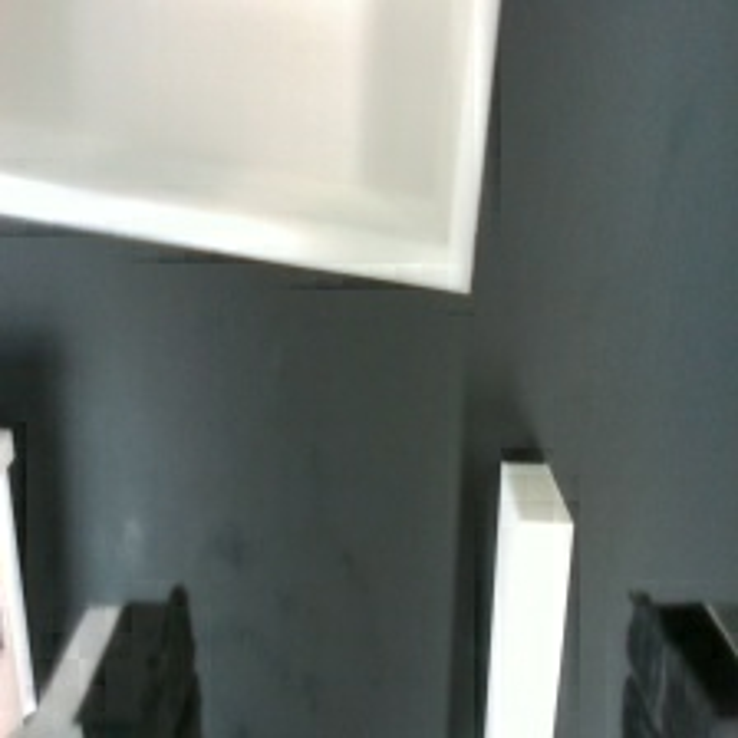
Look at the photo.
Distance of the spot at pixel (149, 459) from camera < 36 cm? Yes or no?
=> yes
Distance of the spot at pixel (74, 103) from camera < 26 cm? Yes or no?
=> yes
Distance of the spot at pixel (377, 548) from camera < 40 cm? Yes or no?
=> yes
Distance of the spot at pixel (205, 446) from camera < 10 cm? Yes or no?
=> no
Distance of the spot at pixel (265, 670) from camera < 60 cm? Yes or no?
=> yes
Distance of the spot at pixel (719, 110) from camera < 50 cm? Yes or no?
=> yes
